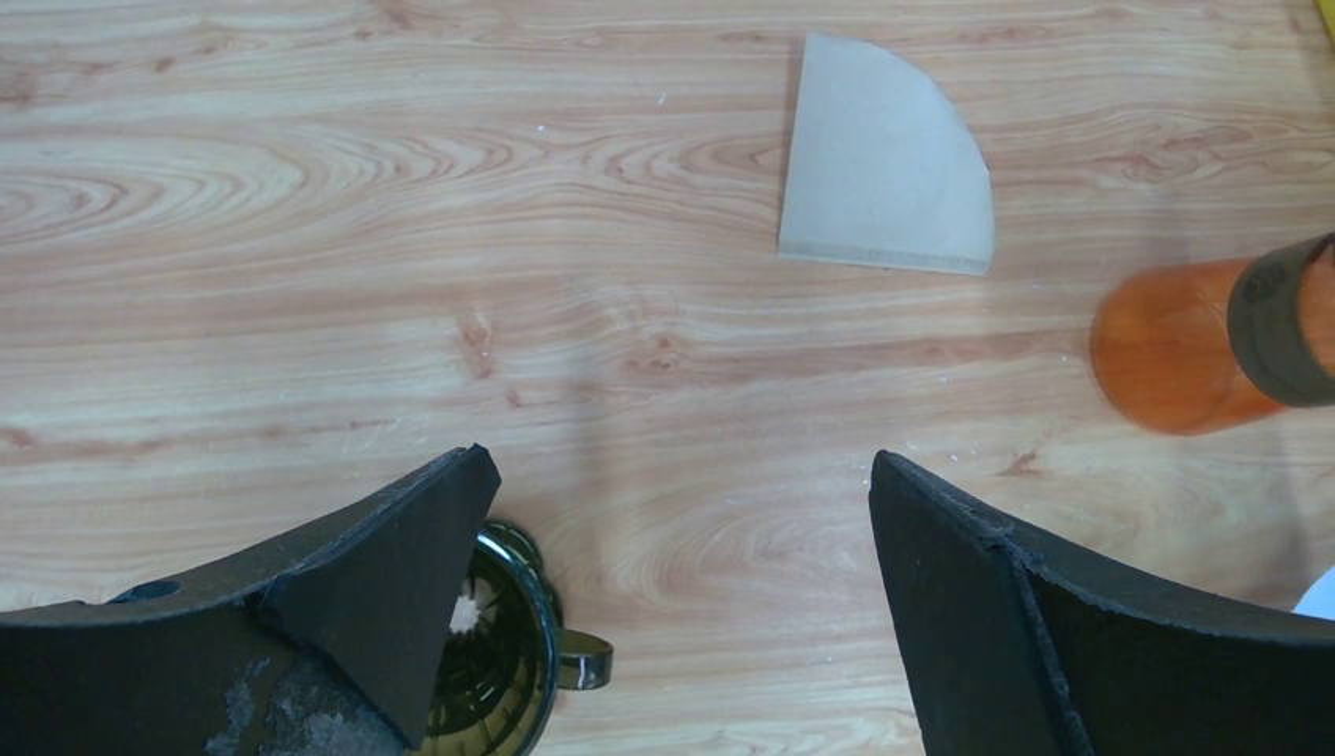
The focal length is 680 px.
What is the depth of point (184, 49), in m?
0.336
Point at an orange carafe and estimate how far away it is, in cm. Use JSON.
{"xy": [1198, 337], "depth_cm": 30.3}
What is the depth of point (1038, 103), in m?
0.374
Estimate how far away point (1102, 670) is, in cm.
6.8
